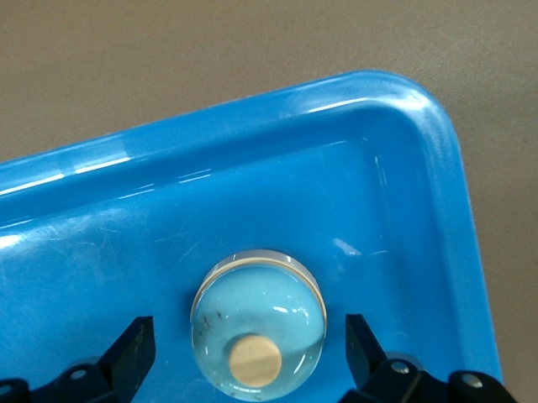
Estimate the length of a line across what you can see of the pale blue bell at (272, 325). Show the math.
Real size ≈ 5.8 cm
Opposite edges: (191, 325), (326, 325)
Size in pixels = 326 − 191 = 135 px
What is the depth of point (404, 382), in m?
0.097
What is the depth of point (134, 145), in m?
0.125
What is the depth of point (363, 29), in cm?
15.1
